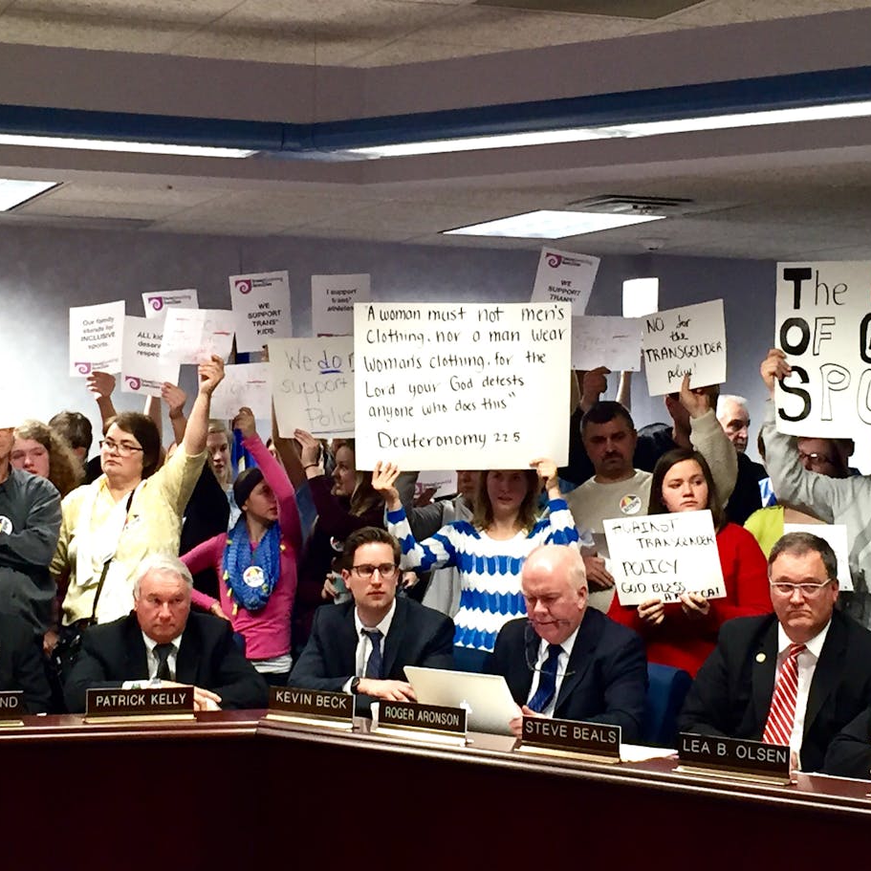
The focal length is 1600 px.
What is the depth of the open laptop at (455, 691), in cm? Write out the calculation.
Endpoints: (414, 695), (519, 706)
True span ≈ 22.3 cm
Span in pixels = √((519 - 414)² + (706 - 695)²) = 106 px
Depth = focal length × true span / span in pixels = 1600 × 22.3 / 106 = 336.6 cm
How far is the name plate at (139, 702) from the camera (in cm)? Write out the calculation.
Endpoints: (85, 706), (193, 702)
True span ≈ 23.0 cm
Span in pixels = √((193 - 85)² + (706 - 702)²) = 108 px
Depth = focal length × true span / span in pixels = 1600 × 23.0 / 108 = 340.7 cm
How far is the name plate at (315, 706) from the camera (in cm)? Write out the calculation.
Endpoints: (269, 701), (354, 712)
True span ≈ 18.6 cm
Span in pixels = √((354 - 269)² + (712 - 701)²) = 86 px
Depth = focal length × true span / span in pixels = 1600 × 18.6 / 86 = 346.0 cm
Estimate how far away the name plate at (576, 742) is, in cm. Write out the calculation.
Endpoints: (521, 732), (621, 744)
True span ≈ 19.5 cm
Span in pixels = √((621 - 521)² + (744 - 732)²) = 101 px
Depth = focal length × true span / span in pixels = 1600 × 19.5 / 101 = 308.9 cm
